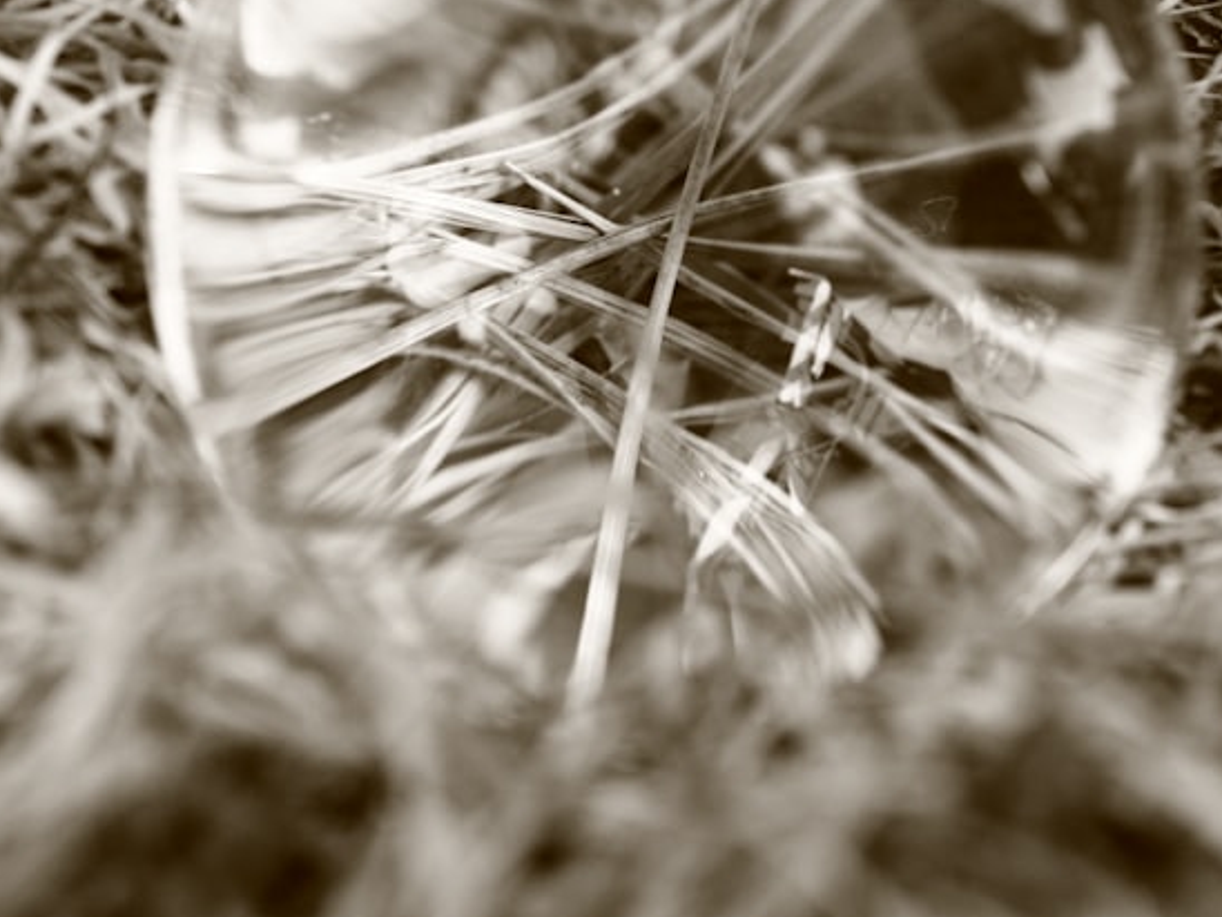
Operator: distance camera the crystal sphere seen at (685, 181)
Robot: Roughly 17.2 centimeters from the viewpoint.
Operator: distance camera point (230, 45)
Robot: Roughly 15.9 centimeters from the viewpoint.
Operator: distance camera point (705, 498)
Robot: Roughly 16.9 centimeters from the viewpoint.
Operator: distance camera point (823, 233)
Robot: Roughly 16.5 centimeters from the viewpoint.
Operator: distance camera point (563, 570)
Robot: Roughly 15.6 centimeters from the viewpoint.
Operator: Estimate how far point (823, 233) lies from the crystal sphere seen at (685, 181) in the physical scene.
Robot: The distance is about 1.4 centimeters.
